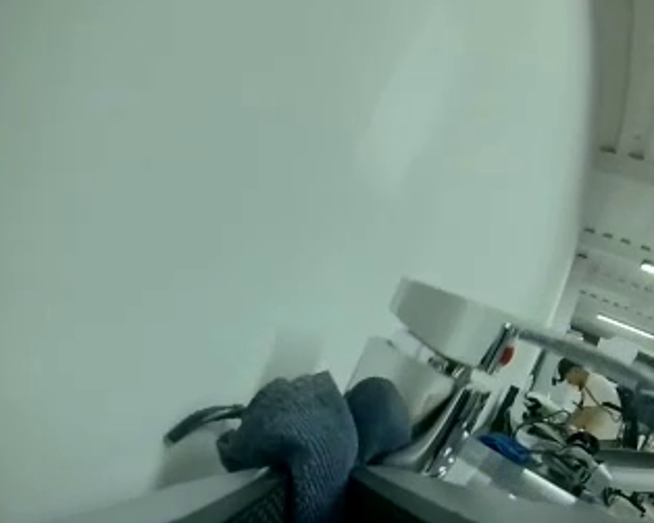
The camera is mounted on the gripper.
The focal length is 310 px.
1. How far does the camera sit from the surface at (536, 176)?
Somewhere near 498 millimeters.
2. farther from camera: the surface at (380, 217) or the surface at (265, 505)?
Looks like the surface at (380, 217).
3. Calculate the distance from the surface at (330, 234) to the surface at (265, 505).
Just about 115 millimeters.
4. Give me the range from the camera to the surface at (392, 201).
The camera is 183 millimeters from the surface at (392, 201).
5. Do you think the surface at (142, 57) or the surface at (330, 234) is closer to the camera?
The nearer one is the surface at (142, 57).
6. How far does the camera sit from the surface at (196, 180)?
Around 96 millimeters.
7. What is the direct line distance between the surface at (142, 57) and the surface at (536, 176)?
Around 597 millimeters.
